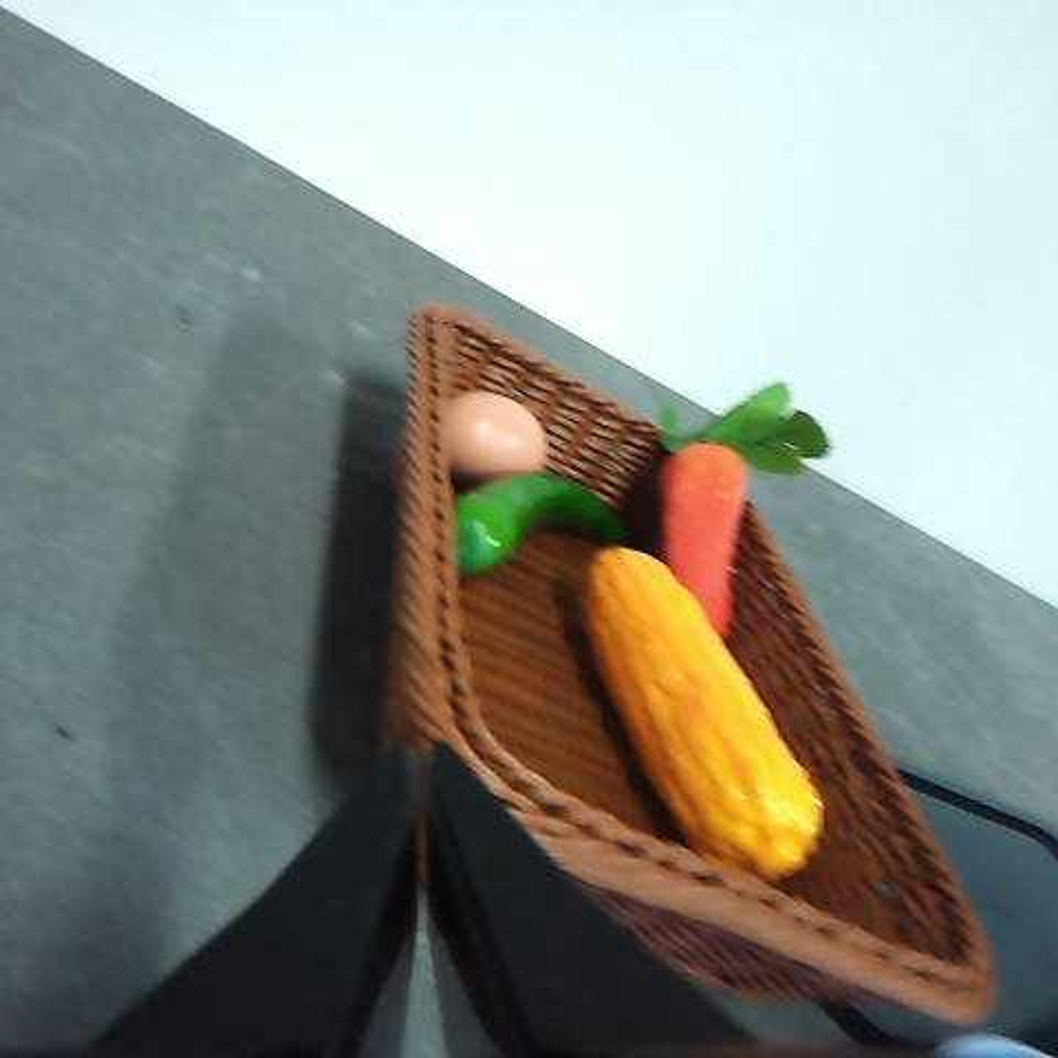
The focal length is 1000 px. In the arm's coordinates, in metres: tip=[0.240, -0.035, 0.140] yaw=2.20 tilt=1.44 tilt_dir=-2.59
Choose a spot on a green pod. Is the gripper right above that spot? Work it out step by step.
Green pod: at (521, 519)
Where the gripper would land: below the image
Error right in the image ≈ 0.086 m
Error up in the image ≈ 0.253 m
Image right, in the arm's axes = (cos(yaw), sin(yaw)) = (cos(2.20), sin(2.20)) = (-0.589, 0.808)
Image up, in the arm's axes = (-sin(yaw), cos(yaw)) = (-0.808, -0.589)
Move = error right * image right + error up * image up = 0.086 * (-0.589, 0.808) + 0.253 * (-0.808, -0.589) = (-0.255, -0.080) m
New position = tip + move = (0.240, -0.035) + (-0.255, -0.080) = (-0.015, -0.115) m
Length of the move = sqrt((-0.255)^2 + (-0.080)^2) = 0.267 m
Lined up (within 0.02 m)? 0.267 >= 0.02, so no
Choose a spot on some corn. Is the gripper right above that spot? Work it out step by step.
Corn: at (704, 715)
Where the gripper would land: below the image
Error right in the image ≈ 0.146 m
Error up in the image ≈ 0.167 m
Image right, in the arm's axes = (cos(yaw), sin(yaw)) = (cos(2.20), sin(2.20)) = (-0.589, 0.808)
Image up, in the arm's axes = (-sin(yaw), cos(yaw)) = (-0.808, -0.589)
Move = error right * image right + error up * image up = 0.146 * (-0.589, 0.808) + 0.167 * (-0.808, -0.589) = (-0.221, 0.020) m
New position = tip + move = (0.240, -0.035) + (-0.221, 0.020) = (0.019, -0.015) m
Length of the move = sqrt((-0.221)^2 + 0.020^2) = 0.222 m
Lined up (within 0.02 m)? 0.222 >= 0.02, so no
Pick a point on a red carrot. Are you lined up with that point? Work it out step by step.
Red carrot: at (704, 527)
Where the gripper would land: below the image
Error right in the image ≈ 0.171 m
Error up in the image ≈ 0.289 m
Image right, in the arm's axes = (cos(yaw), sin(yaw)) = (cos(2.20), sin(2.20)) = (-0.589, 0.808)
Image up, in the arm's axes = (-sin(yaw), cos(yaw)) = (-0.808, -0.589)
Move = error right * image right + error up * image up = 0.171 * (-0.589, 0.808) + 0.289 * (-0.808, -0.589) = (-0.334, -0.032) m
New position = tip + move = (0.240, -0.035) + (-0.334, -0.032) = (-0.094, -0.067) m
Length of the move = sqrt((-0.334)^2 + (-0.032)^2) = 0.336 m
Lined up (within 0.02 m)? 0.336 >= 0.02, so no
